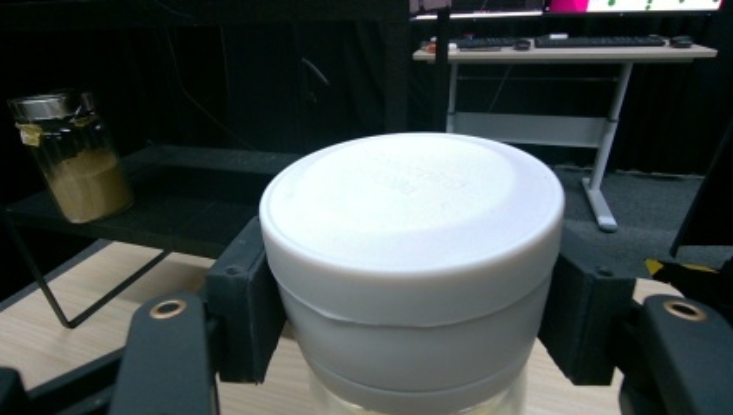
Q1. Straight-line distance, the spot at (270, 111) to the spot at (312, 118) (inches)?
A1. 8.3 inches or so.

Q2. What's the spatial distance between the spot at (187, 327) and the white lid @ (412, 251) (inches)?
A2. My estimate is 1.5 inches.

